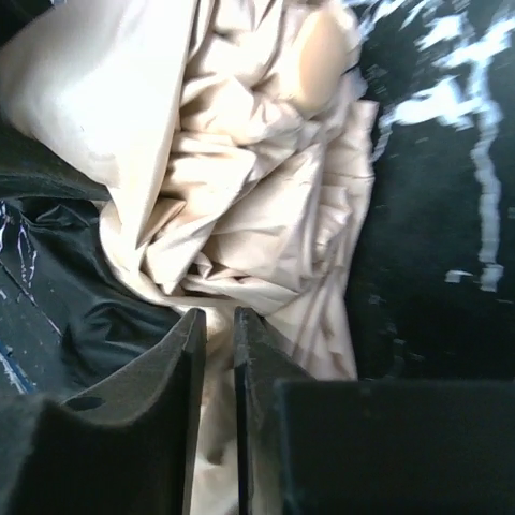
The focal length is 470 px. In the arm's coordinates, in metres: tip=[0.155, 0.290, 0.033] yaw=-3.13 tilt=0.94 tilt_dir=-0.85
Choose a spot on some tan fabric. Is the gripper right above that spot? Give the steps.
Tan fabric: at (186, 96)
Spot straight below the gripper: (260, 301)
Error right in the picture ≈ 0.021 m, ignoring height (the point only appears left of the landing spot because of the viewpoint)
Error up in the picture ≈ 0.063 m
Picture right, in the arm's axes = (cos(yaw), sin(yaw)) = (cos(-3.13), sin(-3.13)) = (-1.000, -0.012)
Picture up, in the arm's axes = (-sin(yaw), cos(yaw)) = (0.012, -1.000)
Move = error right · picture right + error up · picture up = 0.021 · (-1.000, -0.012) + 0.063 · (0.012, -1.000) = (-0.020, -0.063) m
Goal = tip + move = (0.155, 0.290) + (-0.020, -0.063) = (0.135, 0.227) m
Length of the move = √((-0.020)² + (-0.063)²) = 0.066 m
Lined up (within 0.02 m)? 0.066 ≥ 0.02, so no
